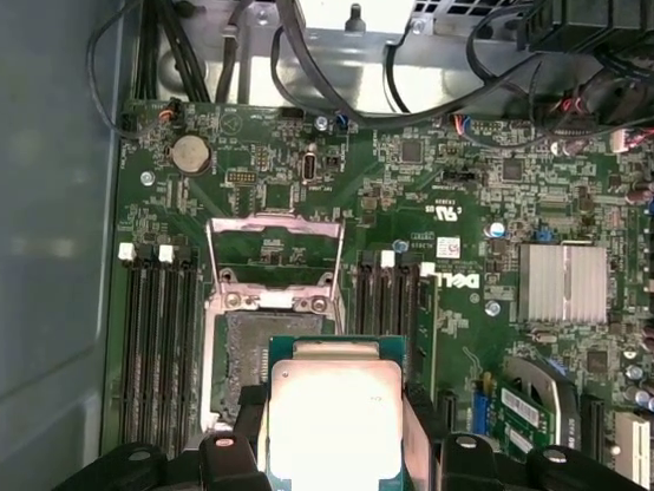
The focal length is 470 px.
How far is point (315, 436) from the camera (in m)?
0.149
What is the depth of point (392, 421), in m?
0.148
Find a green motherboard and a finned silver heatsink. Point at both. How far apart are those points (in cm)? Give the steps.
Green motherboard: pixel (424, 222), depth ≈ 26.2 cm
Finned silver heatsink: pixel (563, 277), depth ≈ 25.3 cm
Gap in the image plane ≈ 8.0 cm
Depth gap = 26.2 - 25.3 = 0.9 cm
Distance = sqrt(gap in the image plane^2 + depth gap^2) = sqrt(8.0^2 + 0.9^2) = 8.1 cm
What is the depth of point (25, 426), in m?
0.182
